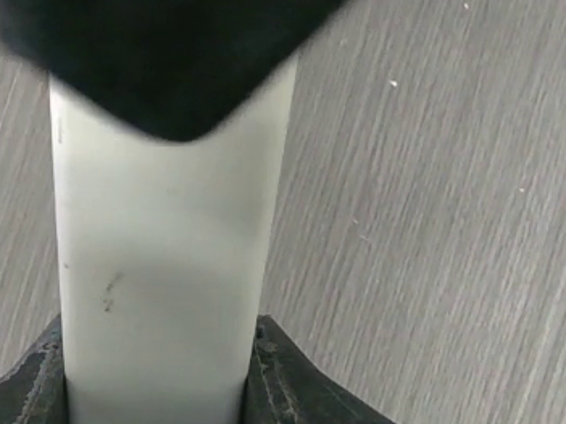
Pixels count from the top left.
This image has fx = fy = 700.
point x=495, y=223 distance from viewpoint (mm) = 338
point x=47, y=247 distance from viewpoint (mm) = 368
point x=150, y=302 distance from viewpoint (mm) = 104
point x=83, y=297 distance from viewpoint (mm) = 103
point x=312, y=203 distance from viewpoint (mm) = 351
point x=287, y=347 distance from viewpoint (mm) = 119
